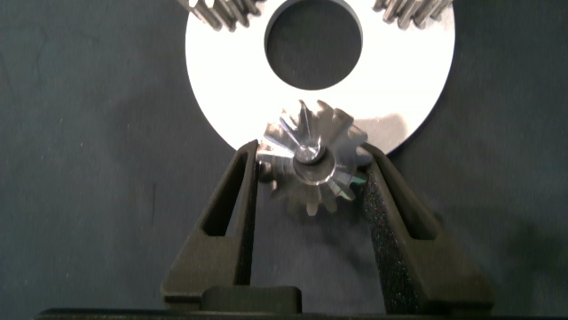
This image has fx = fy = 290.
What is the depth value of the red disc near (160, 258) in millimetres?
No red disc in view, so I can't say.

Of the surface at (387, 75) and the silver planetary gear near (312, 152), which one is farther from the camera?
The surface at (387, 75)

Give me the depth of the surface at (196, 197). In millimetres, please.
168 millimetres

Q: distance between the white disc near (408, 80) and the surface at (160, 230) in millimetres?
165 millimetres

